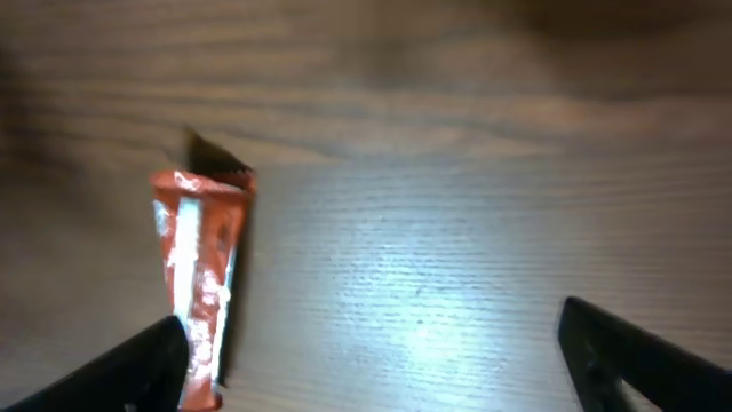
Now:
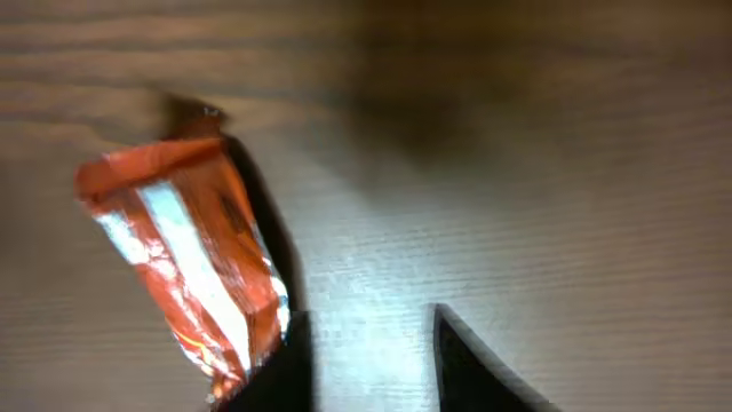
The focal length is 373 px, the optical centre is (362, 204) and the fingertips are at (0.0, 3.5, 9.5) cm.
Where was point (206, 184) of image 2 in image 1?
[219, 214]
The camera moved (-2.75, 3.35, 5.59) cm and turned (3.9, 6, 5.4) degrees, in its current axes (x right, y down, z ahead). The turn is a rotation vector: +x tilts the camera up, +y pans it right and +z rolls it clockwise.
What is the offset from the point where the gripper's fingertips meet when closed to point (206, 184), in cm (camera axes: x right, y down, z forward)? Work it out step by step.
In image 1: (219, 214)
Lens distortion: small
Without the rotation = (219, 214) rotated by (-3.9, -6, -5.4) degrees = (174, 257)
Parallax in y = 257 - 184 = 73 px
Pixels from centre = 257 - 204 = 53 px
Depth = (focal length * move down - pixels from centre * move ahead) / parallax = (373 * 3.35 - 53 * 5.59) / 73 = (1249.55 - 296.27) / 73 = 953.28 / 73 = 13.1 cm
Right of the camera = (x - centre x) * depth / focal length = (206 - 362) * 13.1 / 373 = -5.5 cm
Down from the camera = (y - centre y) * depth / focal length = (184 - 204) * 13.1 / 373 = -0.7 cm
Offset = (right, down, depth) - fingertips = (-5.5, -0.7, 13.1) - (0.0, 3.5, 9.5) = (-5.5, -4.2, 3.6) cm
Would closing now pinch that exact spot? no
